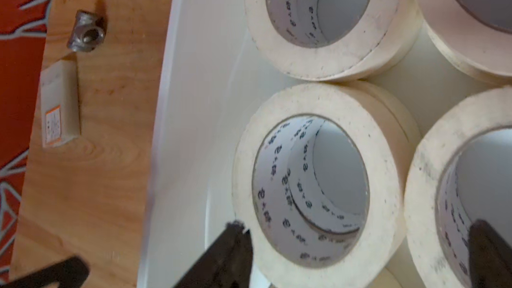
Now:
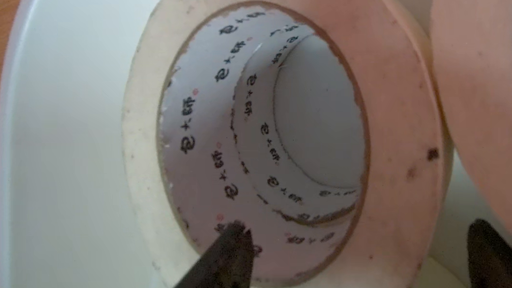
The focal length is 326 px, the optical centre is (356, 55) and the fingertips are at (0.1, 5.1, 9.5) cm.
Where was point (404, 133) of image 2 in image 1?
out of view
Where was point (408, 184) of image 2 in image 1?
[387, 0]
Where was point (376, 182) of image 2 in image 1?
out of view
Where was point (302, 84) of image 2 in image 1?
out of view
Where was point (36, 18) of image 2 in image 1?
out of view
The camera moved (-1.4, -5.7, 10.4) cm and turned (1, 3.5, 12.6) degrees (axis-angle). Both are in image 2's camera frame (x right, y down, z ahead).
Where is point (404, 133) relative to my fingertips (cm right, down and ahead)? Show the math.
Same point in image 1: out of view, so can't triangulate
Depth by eye ≈ 8.5 cm
Right of the camera = (x - centre x) * depth / focal length = (404 - 356) * 8.5 / 326 = 1.3 cm
Down from the camera = (y - centre y) * depth / focal length = (133 - 55) * 8.5 / 326 = 2.0 cm
Offset = (right, down, depth) - fingertips = (1.3, 2.0, 8.5) - (0.1, 5.1, 9.5) = (1.2, -3.1, -1.0) cm
Would the fingertips close on that exact spot? no
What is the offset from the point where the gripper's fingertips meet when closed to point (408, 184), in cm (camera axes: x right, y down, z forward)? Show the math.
Same point in image 1: (387, 0)
Lens distortion: small, but non-square pixels can throw off triangulation
Depth by eye ≈ 8.3 cm
Right of the camera ≈ 1.3 cm
Down from the camera ≈ 3.1 cm
Offset = (right, down, depth) - fingertips = (1.3, 3.1, 8.3) - (0.1, 5.1, 9.5) = (1.2, -2.0, -1.2) cm
Would the fingertips close on that exact spot? no
